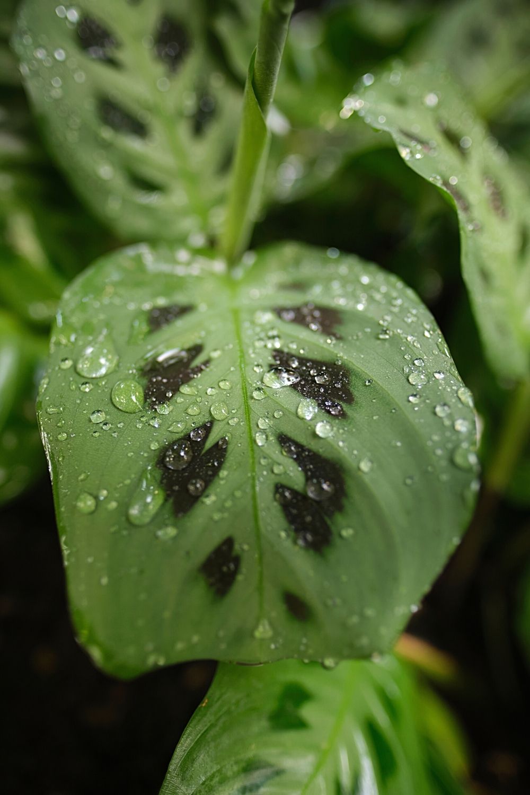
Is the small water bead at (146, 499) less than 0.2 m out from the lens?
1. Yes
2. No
1
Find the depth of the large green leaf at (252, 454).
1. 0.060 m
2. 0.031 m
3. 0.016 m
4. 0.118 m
4
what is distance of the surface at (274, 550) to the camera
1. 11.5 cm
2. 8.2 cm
1
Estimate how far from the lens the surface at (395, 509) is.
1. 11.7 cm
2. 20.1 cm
1
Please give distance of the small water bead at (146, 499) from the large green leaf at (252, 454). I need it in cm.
2.0 cm
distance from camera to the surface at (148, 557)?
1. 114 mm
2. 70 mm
1
